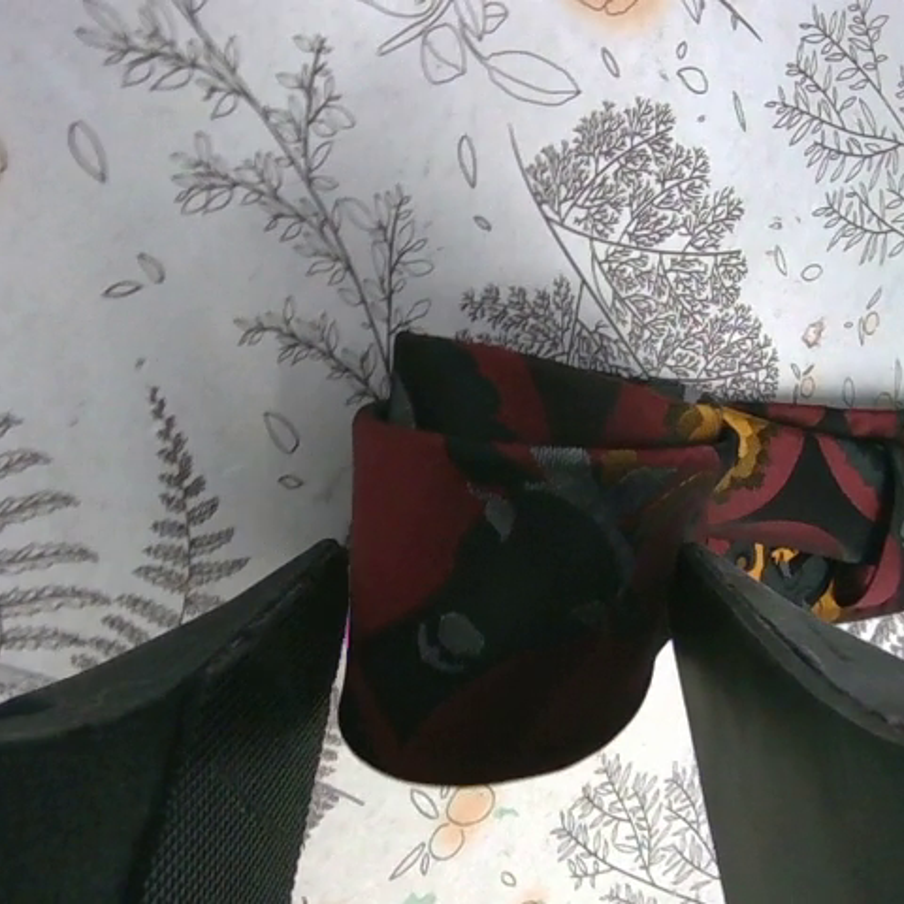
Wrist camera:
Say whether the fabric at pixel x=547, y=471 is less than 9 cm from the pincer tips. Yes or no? Yes.
